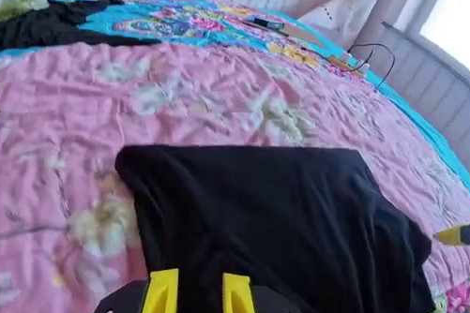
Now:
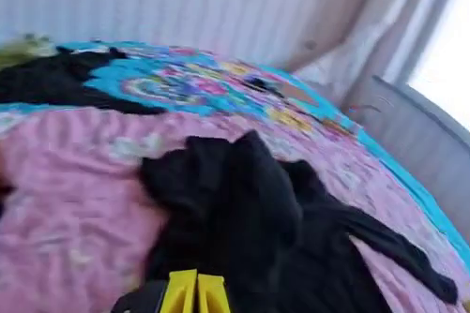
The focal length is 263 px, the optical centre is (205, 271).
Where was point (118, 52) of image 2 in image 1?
[113, 0]
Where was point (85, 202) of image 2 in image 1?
[68, 118]
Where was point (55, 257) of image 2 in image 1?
[32, 165]
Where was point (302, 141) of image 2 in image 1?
[305, 72]
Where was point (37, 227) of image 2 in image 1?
[17, 143]
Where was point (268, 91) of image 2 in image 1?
[271, 29]
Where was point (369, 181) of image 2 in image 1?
[376, 112]
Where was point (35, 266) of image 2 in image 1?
[11, 175]
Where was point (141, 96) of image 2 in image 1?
[135, 32]
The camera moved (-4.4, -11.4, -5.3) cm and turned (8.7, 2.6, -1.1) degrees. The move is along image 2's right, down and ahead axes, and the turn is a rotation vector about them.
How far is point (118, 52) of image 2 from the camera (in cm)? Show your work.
Same point in image 1: (113, 0)
Lens distortion: too large to triangulate
Estimated depth: about 132.0 cm
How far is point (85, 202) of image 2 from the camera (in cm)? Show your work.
Same point in image 1: (68, 118)
Lens distortion: too large to triangulate
Estimated depth: about 57.3 cm
